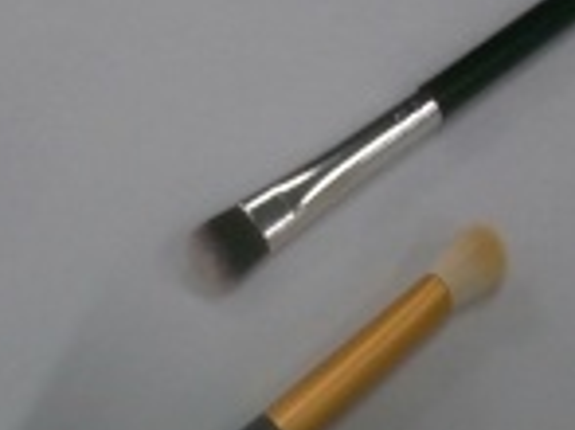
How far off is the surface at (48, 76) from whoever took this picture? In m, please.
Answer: 0.158 metres
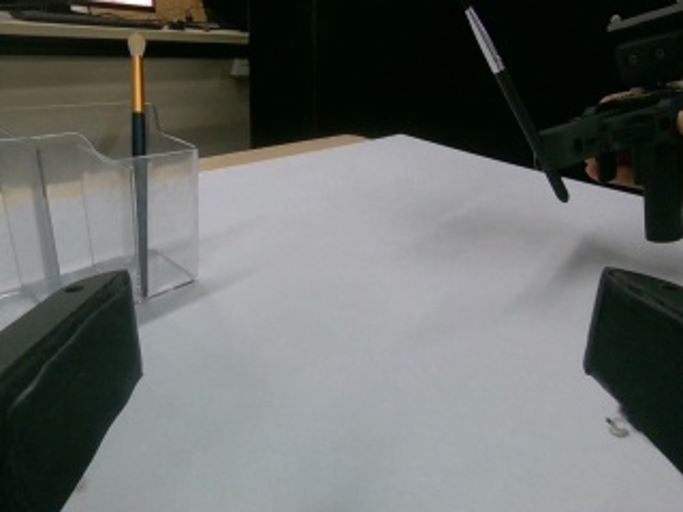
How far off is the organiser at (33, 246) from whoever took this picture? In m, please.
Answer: 0.197 metres
